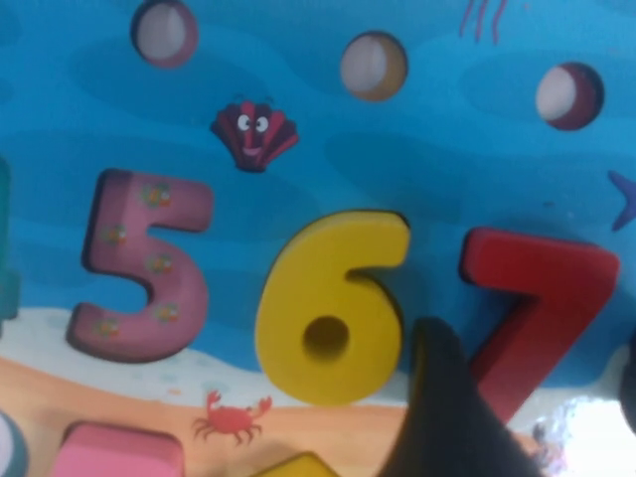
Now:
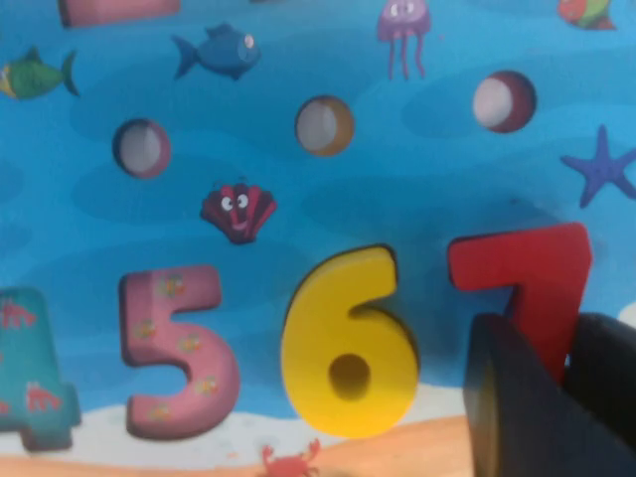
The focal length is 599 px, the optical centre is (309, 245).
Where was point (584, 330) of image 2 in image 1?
moved
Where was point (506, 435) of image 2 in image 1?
on the gripper
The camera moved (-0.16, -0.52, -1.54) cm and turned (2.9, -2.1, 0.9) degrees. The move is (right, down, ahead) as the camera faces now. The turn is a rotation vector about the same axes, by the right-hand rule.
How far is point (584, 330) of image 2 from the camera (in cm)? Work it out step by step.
Match in image 1: it moved, so can't triangulate
Depth by eye: about 11.4 cm
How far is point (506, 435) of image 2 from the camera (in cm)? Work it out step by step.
Match in image 1: it moves with the camera, so can't triangulate
Depth by eye: about 7.4 cm
